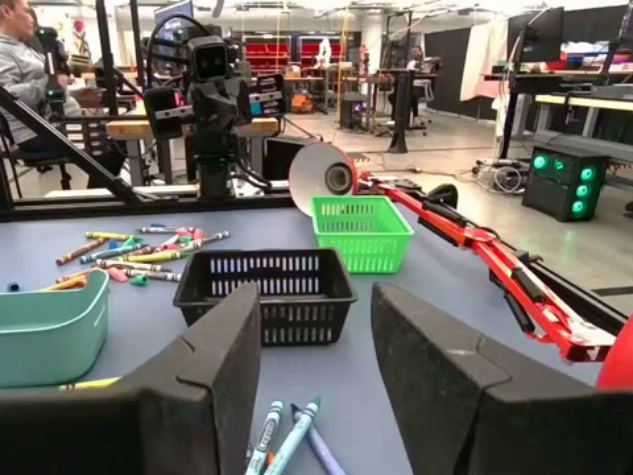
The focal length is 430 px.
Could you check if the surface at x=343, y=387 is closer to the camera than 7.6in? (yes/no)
No.
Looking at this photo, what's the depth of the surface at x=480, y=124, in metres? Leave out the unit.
4.427
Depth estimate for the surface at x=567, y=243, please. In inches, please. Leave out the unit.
99.4
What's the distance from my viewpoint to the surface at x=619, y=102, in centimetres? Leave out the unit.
265.6
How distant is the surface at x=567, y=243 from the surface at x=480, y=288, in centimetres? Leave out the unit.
236.8
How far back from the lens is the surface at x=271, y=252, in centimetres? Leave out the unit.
43.2
